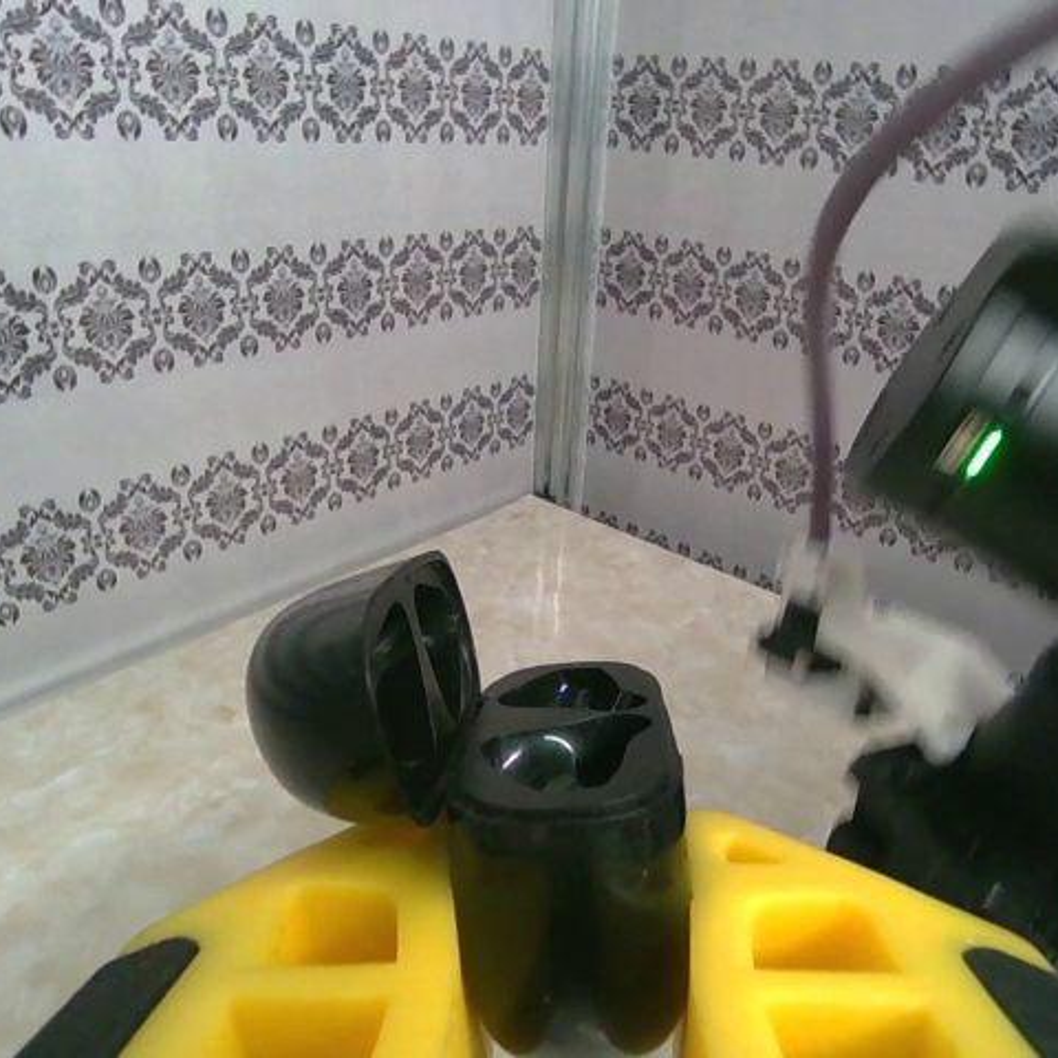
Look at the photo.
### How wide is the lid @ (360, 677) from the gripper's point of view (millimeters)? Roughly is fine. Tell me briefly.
Close to 21 mm.

